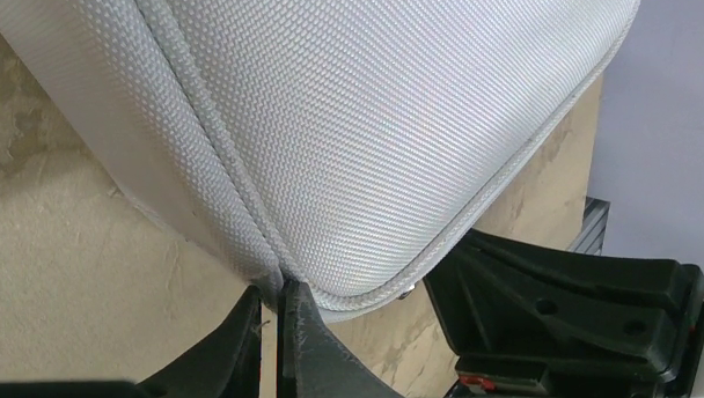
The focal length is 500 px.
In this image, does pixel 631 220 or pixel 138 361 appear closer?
pixel 138 361

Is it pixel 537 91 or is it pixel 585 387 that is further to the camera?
pixel 585 387

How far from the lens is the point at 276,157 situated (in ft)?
0.396

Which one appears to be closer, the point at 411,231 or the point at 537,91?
the point at 411,231

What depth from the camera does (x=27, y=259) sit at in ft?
0.543

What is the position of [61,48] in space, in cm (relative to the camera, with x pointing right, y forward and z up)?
(-6.4, 10.4, 3.3)

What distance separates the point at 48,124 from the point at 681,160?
65.1 centimetres

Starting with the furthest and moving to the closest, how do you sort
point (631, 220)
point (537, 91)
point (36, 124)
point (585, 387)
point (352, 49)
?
point (631, 220) → point (585, 387) → point (537, 91) → point (36, 124) → point (352, 49)

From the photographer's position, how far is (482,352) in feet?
0.839

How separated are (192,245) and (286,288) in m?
0.097

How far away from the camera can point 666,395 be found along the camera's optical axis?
20.5 cm

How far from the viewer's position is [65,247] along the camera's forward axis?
0.175 m

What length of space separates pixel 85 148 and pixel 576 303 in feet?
0.677

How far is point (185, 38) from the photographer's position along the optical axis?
0.316ft

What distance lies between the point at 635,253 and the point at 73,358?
0.712 meters

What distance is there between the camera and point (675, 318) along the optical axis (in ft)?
0.689

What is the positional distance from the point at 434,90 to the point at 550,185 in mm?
417

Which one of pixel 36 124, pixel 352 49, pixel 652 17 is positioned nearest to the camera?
pixel 352 49

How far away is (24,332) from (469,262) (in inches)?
7.48

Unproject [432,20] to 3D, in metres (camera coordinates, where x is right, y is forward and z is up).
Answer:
(0.022, 0.142, 0.050)

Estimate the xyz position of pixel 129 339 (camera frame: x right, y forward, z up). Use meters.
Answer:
(-0.097, 0.206, -0.061)

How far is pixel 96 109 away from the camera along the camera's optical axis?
117 millimetres

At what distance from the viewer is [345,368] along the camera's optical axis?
0.086m
